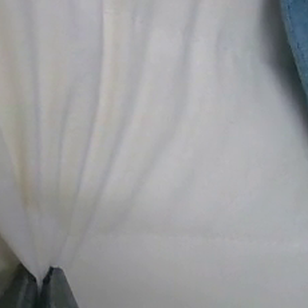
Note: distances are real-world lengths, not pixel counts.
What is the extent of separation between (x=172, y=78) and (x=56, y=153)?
0.052 metres

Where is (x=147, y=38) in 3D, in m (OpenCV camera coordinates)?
(-0.003, -0.037, 0.176)

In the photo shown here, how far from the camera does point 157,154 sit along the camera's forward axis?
6.98 inches

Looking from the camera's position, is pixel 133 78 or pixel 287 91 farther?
pixel 287 91

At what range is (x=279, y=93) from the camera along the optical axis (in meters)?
0.217

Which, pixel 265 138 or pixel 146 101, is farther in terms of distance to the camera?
pixel 265 138

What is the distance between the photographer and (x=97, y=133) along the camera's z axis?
0.529ft

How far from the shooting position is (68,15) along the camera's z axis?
0.506ft

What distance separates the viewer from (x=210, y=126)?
0.194m

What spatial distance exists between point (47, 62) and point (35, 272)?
0.198ft

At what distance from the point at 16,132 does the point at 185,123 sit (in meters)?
0.064

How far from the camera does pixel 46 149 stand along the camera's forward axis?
0.489 ft

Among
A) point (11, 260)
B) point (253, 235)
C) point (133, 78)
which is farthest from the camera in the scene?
point (253, 235)

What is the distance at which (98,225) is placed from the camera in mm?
162

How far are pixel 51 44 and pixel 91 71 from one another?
0.015 m

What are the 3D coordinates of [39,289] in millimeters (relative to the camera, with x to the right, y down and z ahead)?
(-27, 32, 120)

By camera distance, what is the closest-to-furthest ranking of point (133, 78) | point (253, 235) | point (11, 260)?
point (11, 260), point (133, 78), point (253, 235)

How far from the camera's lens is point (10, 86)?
0.142 meters

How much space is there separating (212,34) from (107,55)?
0.047 m

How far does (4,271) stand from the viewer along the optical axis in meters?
0.144

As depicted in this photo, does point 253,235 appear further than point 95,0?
Yes

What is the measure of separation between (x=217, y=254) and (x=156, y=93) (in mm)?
64

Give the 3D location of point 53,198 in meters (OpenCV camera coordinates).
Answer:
(-0.030, 0.013, 0.151)
